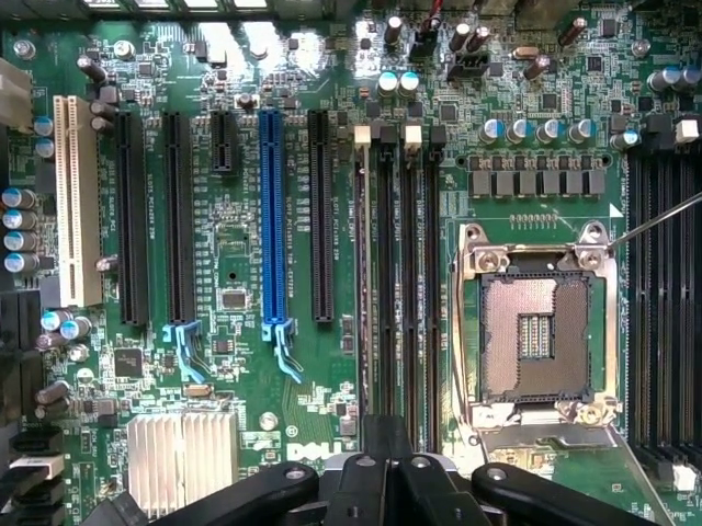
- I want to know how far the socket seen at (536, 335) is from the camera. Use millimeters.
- 195 millimeters or so.
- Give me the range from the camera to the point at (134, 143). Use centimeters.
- Roughly 18 centimeters.
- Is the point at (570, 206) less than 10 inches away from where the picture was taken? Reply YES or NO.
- YES
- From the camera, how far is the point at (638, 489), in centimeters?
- Around 20 centimeters.
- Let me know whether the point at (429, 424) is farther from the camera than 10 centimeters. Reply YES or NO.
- YES
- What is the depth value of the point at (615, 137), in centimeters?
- Estimated at 19 centimeters.
